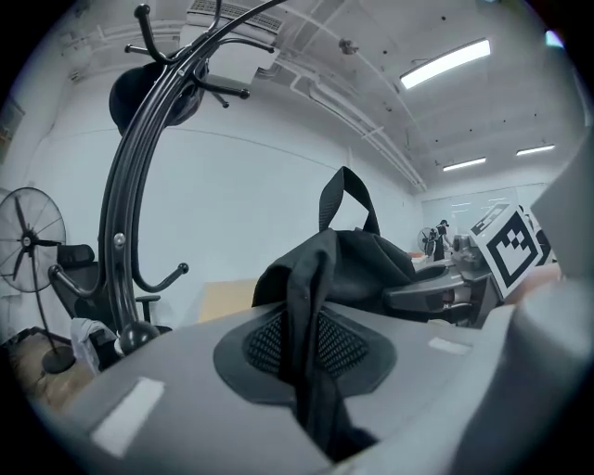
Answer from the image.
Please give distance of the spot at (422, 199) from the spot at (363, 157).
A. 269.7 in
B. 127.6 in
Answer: B
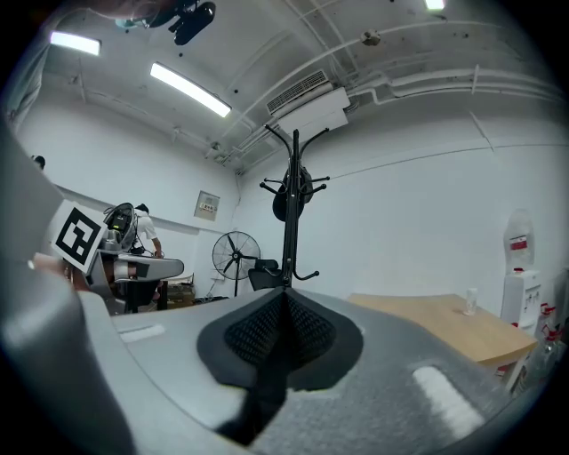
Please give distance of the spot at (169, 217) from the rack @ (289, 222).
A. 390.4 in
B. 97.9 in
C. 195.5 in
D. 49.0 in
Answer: B
